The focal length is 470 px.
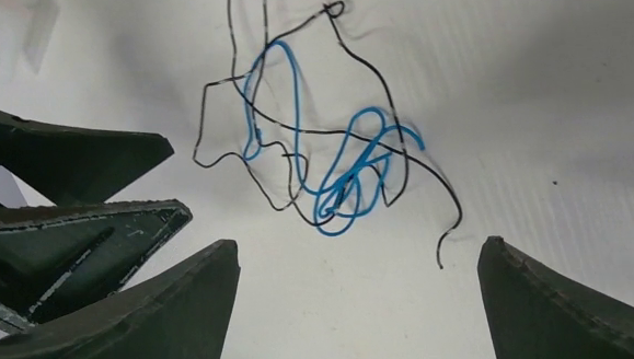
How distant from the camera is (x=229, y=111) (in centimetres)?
29.4

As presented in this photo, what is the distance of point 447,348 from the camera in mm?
247

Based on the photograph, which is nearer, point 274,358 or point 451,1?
point 451,1

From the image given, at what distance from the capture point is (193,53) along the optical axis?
0.30 m

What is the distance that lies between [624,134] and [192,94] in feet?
0.82

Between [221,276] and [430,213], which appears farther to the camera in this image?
[430,213]

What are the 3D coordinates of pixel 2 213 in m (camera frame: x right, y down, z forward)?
(-0.130, 0.014, 0.207)

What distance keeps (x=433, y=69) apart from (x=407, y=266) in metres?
0.10

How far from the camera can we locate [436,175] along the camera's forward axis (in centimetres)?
20.6

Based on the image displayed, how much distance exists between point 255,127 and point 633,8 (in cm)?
20.0

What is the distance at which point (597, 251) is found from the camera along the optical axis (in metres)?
0.17

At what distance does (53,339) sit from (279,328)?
0.30 metres

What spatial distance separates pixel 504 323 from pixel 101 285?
0.19m

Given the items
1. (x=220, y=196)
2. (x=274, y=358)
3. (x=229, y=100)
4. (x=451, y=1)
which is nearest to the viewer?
(x=451, y=1)

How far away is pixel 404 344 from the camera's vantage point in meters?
0.27

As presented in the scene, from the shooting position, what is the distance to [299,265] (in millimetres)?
309

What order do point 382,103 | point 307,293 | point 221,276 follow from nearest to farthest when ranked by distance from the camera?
point 221,276 → point 382,103 → point 307,293

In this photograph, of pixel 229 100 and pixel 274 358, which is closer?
pixel 229 100

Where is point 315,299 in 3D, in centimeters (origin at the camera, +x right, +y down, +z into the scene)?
(-0.1, 7.9, 31.2)

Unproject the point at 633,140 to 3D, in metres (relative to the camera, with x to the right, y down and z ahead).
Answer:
(0.106, -0.013, 0.149)

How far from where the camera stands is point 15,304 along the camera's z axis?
21.6cm

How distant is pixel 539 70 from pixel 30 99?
52.6cm

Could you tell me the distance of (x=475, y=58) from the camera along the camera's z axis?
177 mm
